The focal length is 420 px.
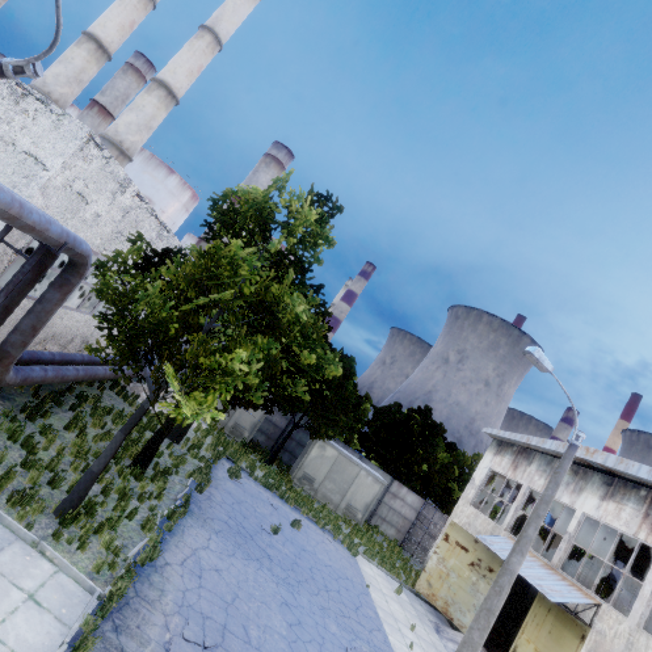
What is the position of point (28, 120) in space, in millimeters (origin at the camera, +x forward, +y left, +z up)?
(10742, 8363, 5776)

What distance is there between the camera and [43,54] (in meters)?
5.21

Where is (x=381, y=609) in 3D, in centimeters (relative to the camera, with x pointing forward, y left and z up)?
(1845, -214, -1143)

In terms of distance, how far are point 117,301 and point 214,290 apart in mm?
2660

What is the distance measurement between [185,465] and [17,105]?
14.4 meters

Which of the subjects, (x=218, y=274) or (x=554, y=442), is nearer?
(x=218, y=274)

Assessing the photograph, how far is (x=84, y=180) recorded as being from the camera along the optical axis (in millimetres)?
12007

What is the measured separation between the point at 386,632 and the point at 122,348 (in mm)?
14508

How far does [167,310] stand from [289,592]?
32.8 ft

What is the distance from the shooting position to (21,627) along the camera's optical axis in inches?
267

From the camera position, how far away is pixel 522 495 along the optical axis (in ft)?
78.2

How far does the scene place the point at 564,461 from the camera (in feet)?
41.4

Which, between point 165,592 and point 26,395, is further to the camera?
point 26,395

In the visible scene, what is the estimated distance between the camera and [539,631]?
1839 centimetres

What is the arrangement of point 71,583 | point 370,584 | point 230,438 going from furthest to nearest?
1. point 230,438
2. point 370,584
3. point 71,583

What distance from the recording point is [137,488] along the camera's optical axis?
13.3m

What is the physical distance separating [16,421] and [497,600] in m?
14.0

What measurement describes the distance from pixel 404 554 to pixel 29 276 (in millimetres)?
30159

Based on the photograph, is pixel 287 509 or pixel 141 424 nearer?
pixel 141 424

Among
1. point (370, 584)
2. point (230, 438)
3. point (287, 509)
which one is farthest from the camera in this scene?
point (230, 438)

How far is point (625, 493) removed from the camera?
729 inches

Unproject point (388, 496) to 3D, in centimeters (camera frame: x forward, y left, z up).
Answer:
(3277, -449, -1243)

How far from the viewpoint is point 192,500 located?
1537 centimetres
